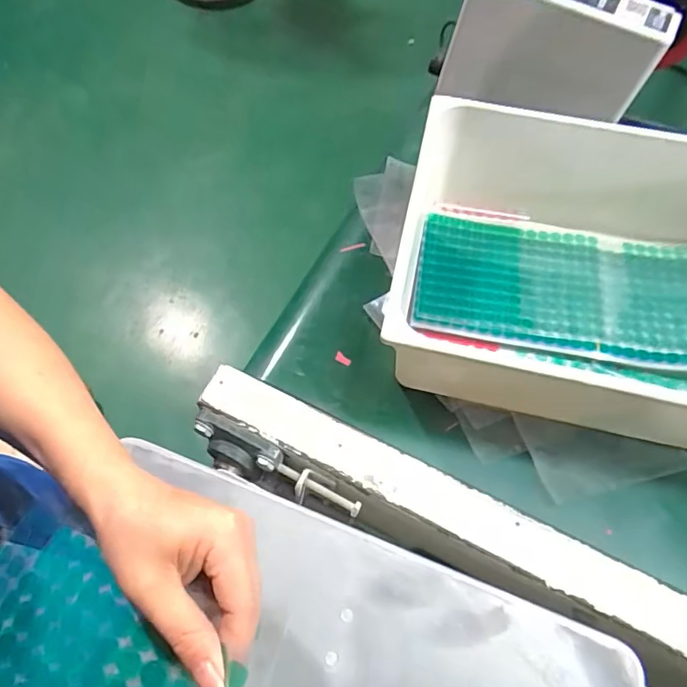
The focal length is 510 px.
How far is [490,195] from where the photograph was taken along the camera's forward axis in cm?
58.6

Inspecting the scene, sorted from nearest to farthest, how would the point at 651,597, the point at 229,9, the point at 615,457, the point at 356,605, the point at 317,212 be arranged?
1. the point at 356,605
2. the point at 651,597
3. the point at 615,457
4. the point at 317,212
5. the point at 229,9

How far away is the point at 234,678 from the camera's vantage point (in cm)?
19.7

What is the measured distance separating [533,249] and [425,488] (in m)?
0.289

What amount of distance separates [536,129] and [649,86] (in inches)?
15.85

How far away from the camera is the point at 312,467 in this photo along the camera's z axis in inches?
17.84

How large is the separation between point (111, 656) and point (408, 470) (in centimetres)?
29.2

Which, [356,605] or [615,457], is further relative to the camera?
[615,457]

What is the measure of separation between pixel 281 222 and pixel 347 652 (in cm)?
150.9

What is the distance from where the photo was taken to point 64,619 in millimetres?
225

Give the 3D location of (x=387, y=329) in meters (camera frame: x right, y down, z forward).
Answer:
(0.032, -0.009, 0.390)

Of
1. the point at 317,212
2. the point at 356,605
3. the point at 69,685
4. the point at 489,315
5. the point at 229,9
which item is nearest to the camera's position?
the point at 69,685

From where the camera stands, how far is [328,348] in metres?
0.515

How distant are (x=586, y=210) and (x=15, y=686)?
62.9 centimetres

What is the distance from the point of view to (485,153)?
552mm

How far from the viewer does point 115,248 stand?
6.358ft

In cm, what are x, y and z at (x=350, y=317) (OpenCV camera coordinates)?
(0.6, -2.5, 53.3)

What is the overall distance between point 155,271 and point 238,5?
1.030 m

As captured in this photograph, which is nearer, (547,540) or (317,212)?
(547,540)

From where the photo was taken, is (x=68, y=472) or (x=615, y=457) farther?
(x=615, y=457)

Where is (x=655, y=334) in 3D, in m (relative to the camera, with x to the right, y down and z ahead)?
(0.306, -0.006, 0.529)

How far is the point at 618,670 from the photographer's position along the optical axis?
0.275m

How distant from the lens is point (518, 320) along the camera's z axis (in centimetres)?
52.7
